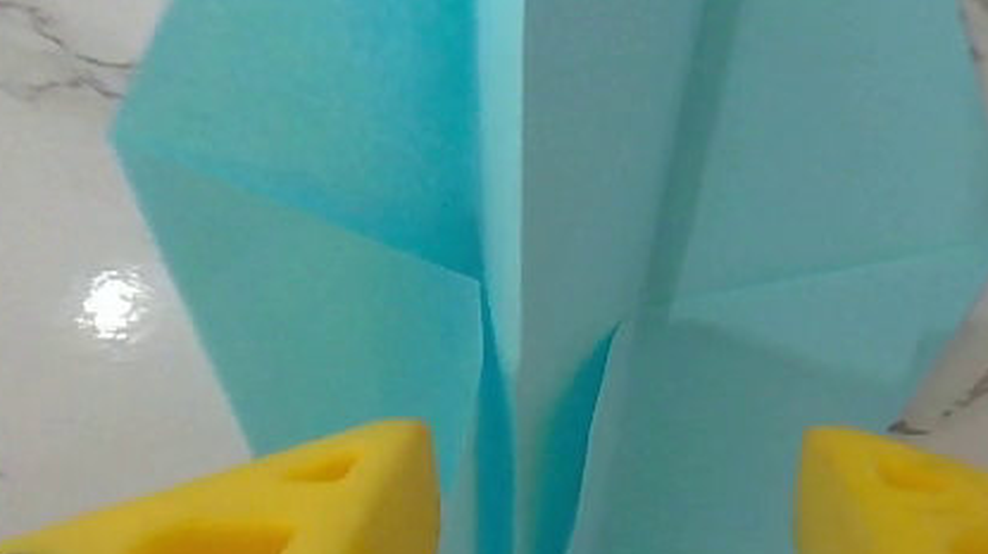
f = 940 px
Robot, how far forward along the gripper's axis is the paper plane at (x=565, y=93) from your fingertips, in cm? No need to be exact. Format: JSON
Answer:
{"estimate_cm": 4}
To point my fingers straight at the paper plane at (x=565, y=93), up or down in my image? Format: JSON
Answer:
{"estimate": "up"}
